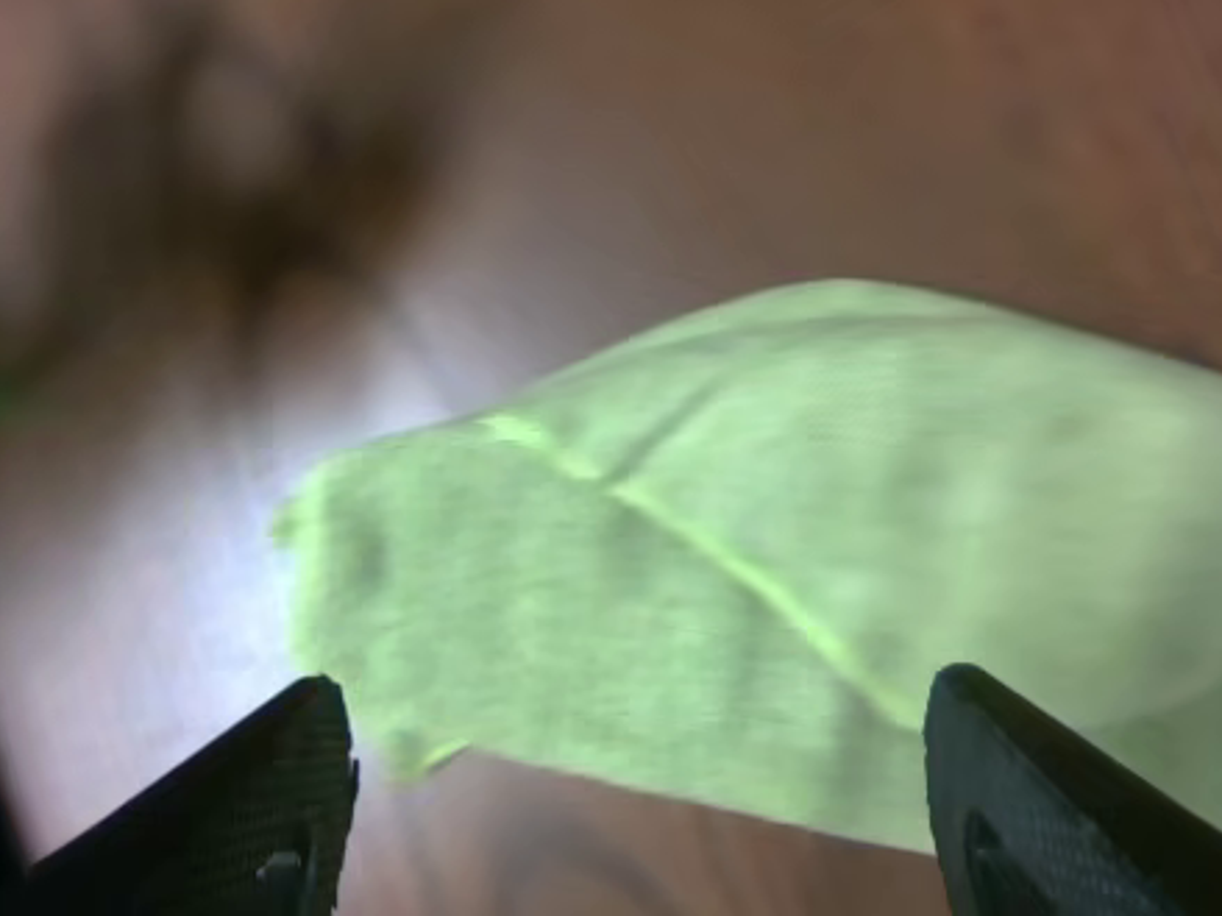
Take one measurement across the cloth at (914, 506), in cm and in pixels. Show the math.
True size ≈ 15.4 cm
Endpoints: (868, 840), (943, 297)
Size in the image = √((943 - 868)² + (840 - 297)²) = 548 px
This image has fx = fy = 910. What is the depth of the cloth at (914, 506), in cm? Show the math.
Distance = focal length × true size / size in the image = 910 × 15.4 / 548 = 25.6 cm
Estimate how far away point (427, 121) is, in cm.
29.7
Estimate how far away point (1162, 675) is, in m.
0.22
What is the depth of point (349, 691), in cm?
28.2
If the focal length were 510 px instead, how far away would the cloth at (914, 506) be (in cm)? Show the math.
Distance = focal length × true size / size in the image = 510 × 15.4 / 548 = 14.3 cm
